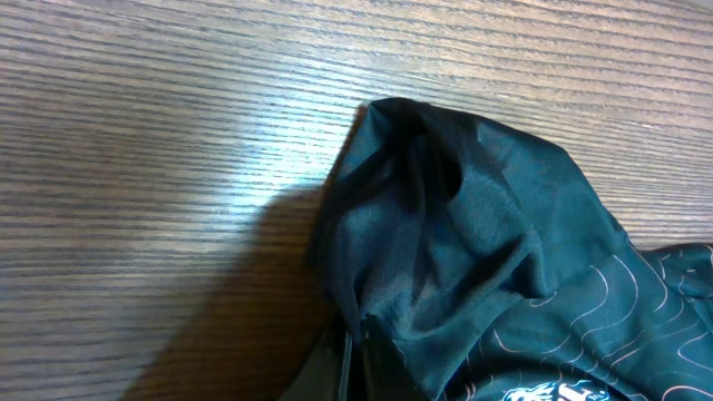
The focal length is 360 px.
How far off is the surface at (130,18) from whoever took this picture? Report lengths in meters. 0.13m
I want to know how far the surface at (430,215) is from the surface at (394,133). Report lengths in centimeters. 4cm
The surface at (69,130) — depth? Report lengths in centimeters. 12cm
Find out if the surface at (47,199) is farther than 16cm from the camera no
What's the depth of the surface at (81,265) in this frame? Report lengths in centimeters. 12cm
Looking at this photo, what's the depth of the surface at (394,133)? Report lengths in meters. 0.16m
